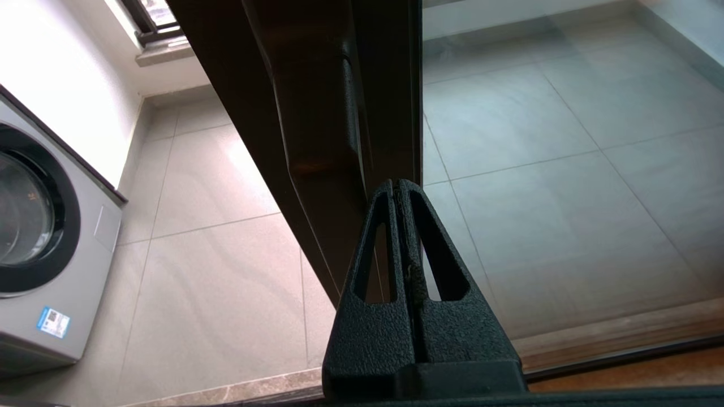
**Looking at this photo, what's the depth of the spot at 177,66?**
1.6 metres

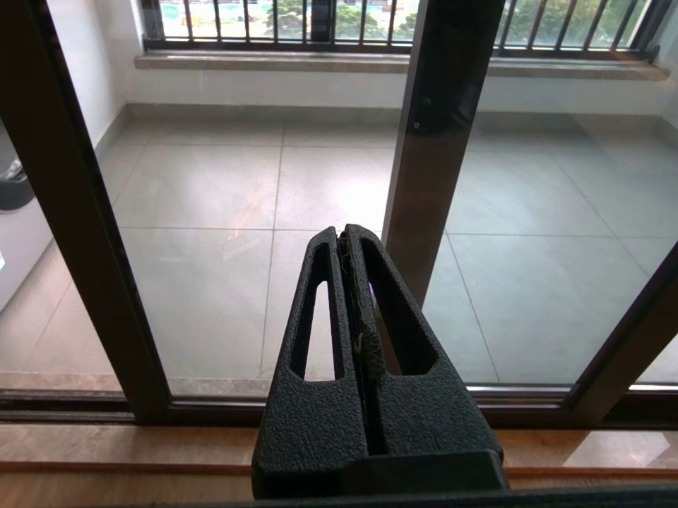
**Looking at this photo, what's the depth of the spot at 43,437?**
0.9 metres

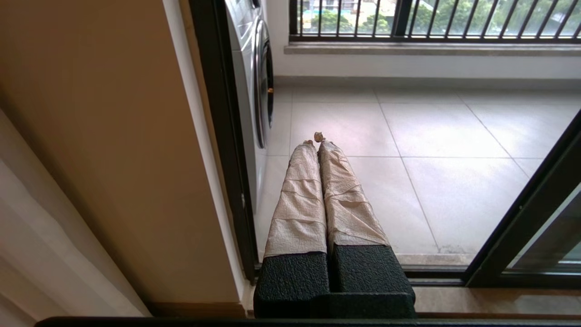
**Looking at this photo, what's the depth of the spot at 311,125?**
1.7 metres

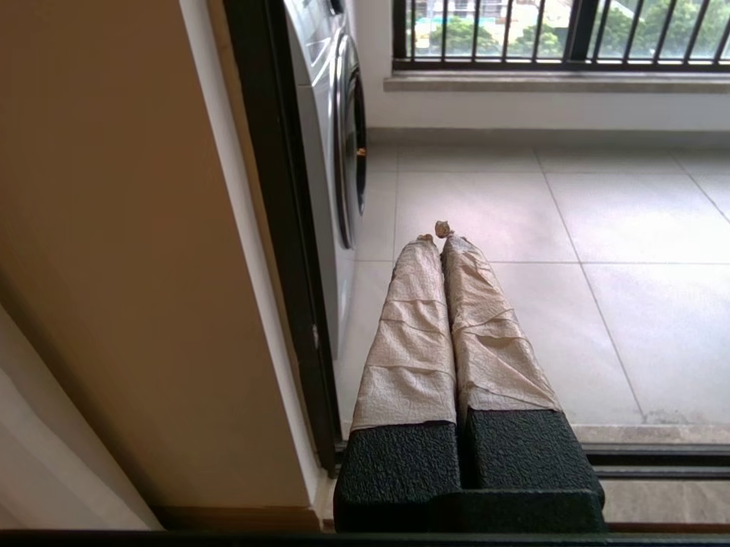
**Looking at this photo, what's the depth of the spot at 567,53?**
1.9 metres

